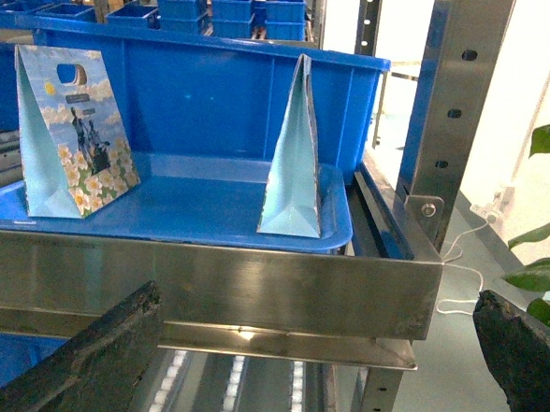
[request] Compute the depth of the point at (336, 307) in camera coordinates. Report lengths in inches. Leave out the unit.
[reply] 11.3
[request] What distance separates the point at (325, 307) from the camera (inches)? Leave out the unit.
[reply] 11.3
[request] How far is the point at (292, 108) located from the point at (325, 307) (inches)? Leave out the unit.
[reply] 6.6
[request] Give me the range from the camera to the point at (362, 339). Report lengths in inches. Leave out the unit.
[reply] 12.1
[request] Estimate the camera's range to the point at (292, 108). Report lengths in inches. Leave out the unit.
[reply] 12.7
[request] how far is the point at (362, 339) from the point at (154, 348) in real life
Report lengths in inches. Leave out the unit.
[reply] 9.7
[request] Determine whether the point at (542, 370) is located at a distance greater than 4.5 inches from the camera. Answer yes or no.
[reply] No
